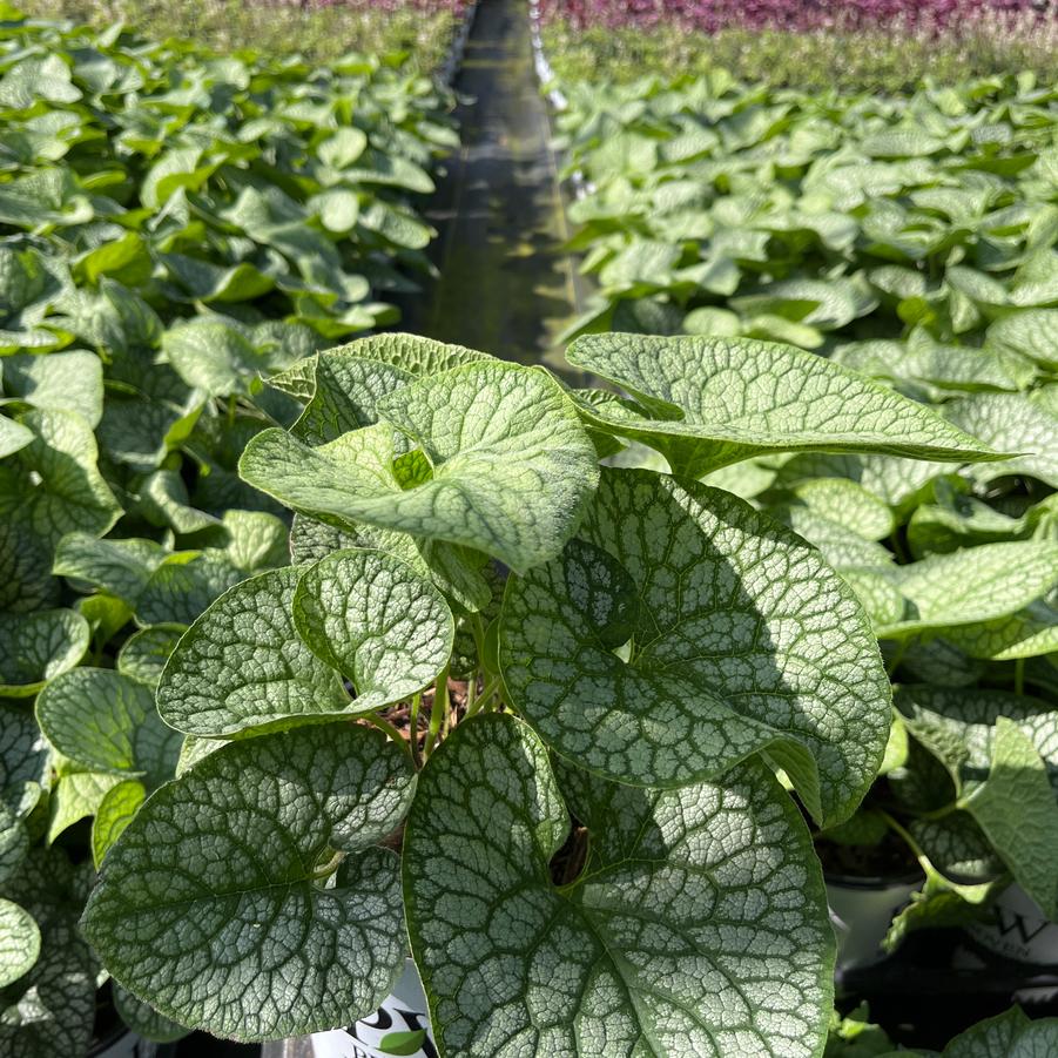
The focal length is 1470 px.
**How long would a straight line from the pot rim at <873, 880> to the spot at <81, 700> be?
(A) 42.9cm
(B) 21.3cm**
(A) 42.9cm

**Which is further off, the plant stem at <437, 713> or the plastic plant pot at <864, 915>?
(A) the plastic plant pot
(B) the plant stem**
(A) the plastic plant pot

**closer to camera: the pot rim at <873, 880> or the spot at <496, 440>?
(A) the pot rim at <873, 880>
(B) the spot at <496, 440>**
(B) the spot at <496, 440>

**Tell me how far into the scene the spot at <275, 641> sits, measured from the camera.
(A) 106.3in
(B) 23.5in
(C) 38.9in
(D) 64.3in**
(B) 23.5in

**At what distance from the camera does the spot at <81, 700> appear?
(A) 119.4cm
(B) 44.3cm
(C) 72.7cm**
(C) 72.7cm

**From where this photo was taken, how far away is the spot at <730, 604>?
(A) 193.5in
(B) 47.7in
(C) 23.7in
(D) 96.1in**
(C) 23.7in

